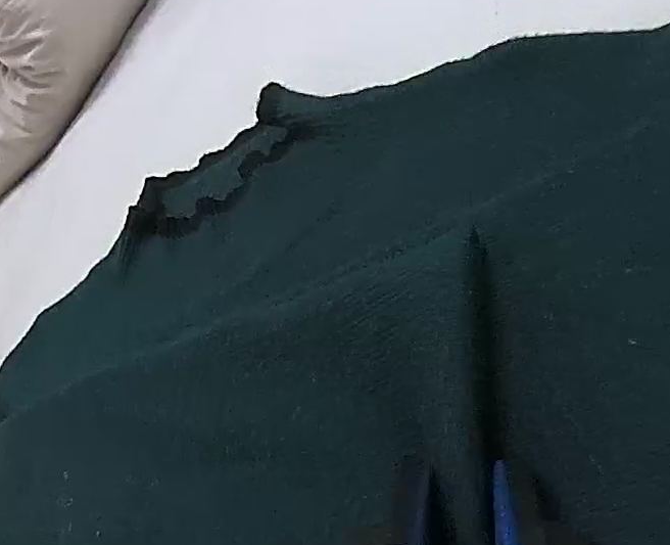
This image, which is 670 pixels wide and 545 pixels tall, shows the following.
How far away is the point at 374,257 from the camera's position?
0.637 ft

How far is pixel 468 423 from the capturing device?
13.4cm

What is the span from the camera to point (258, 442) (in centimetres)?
17.9

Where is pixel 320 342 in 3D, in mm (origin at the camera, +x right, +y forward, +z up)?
(-4, 178, -19)

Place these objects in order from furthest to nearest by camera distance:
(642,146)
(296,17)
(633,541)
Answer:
1. (296,17)
2. (642,146)
3. (633,541)

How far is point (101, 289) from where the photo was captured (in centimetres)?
31.5

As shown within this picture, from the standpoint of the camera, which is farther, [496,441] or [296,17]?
[296,17]

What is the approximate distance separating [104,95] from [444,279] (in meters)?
0.540

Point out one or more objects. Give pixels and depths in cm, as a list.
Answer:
- frilled collar [212,176]: 29.2 cm

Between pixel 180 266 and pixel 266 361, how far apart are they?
100 mm

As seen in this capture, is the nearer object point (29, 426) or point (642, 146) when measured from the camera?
point (642, 146)

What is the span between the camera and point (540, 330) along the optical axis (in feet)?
0.459

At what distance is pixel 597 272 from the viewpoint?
0.451 feet

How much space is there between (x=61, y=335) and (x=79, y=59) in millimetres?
430

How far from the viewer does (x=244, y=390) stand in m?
0.191

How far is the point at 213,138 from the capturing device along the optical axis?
0.346 meters

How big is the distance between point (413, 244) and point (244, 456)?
0.261 ft

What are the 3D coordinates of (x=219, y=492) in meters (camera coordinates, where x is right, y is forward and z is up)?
(-0.037, 0.181, -0.065)
